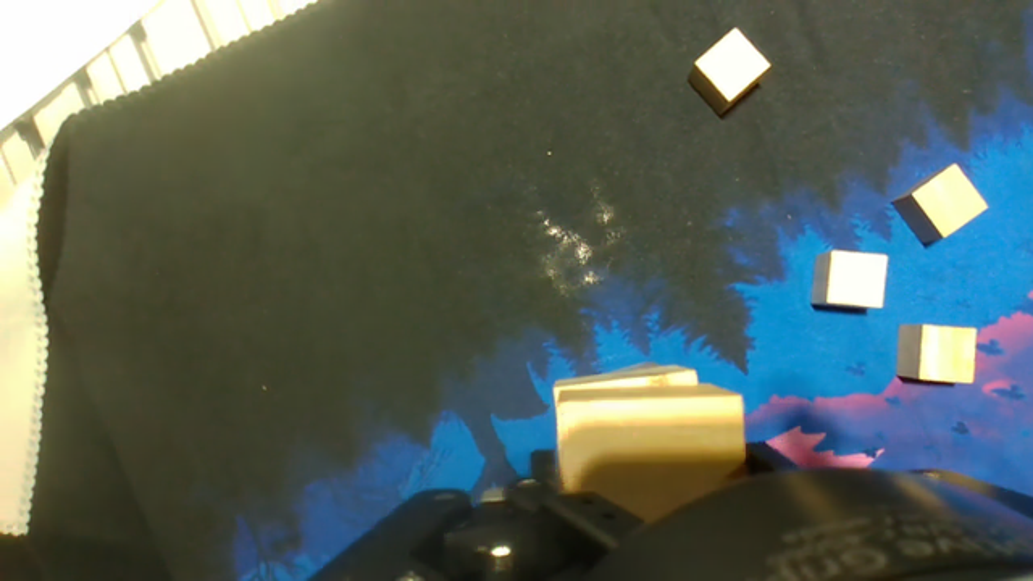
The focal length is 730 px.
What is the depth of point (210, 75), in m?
0.462
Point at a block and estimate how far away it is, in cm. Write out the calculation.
Position in the image: (730, 70)
Opposite edges: (708, 49), (746, 91)
Size in the image = √((746 - 708)² + (91 - 49)²) = 57 px
Actual size ≈ 3.2 cm
Distance from the camera = focal length × actual size / size in the image = 730 × 3.2 / 57 = 41.0 cm
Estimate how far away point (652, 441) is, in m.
0.172
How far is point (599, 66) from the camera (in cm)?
44.6
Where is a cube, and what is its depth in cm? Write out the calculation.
Position in the image: (933, 346)
Opposite edges: (935, 381), (938, 327)
Size in the image = √((938 - 935)² + (381 - 327)²) = 54 px
Actual size ≈ 3.0 cm
Distance from the camera = focal length × actual size / size in the image = 730 × 3.0 / 54 = 40.6 cm
